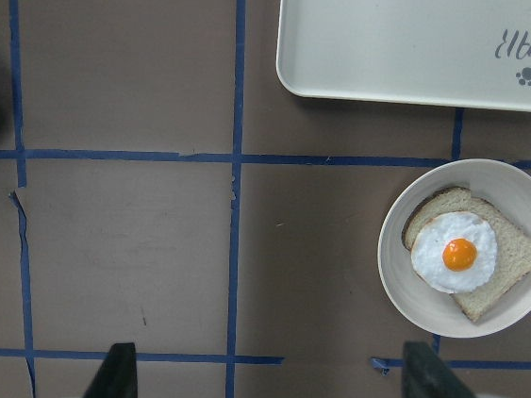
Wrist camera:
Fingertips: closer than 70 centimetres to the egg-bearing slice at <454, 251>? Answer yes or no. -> yes
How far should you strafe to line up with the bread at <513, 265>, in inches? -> 11.5 inches to the right
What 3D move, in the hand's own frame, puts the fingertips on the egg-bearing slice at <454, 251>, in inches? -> 8.7 inches to the right / 1.4 inches down / 12.0 inches forward
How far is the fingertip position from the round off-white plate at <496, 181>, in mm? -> 422 millimetres
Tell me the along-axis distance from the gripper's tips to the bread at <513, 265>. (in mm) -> 315 millimetres
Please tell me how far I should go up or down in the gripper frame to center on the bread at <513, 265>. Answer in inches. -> 2.1 inches down
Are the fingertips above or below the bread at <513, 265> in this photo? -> below
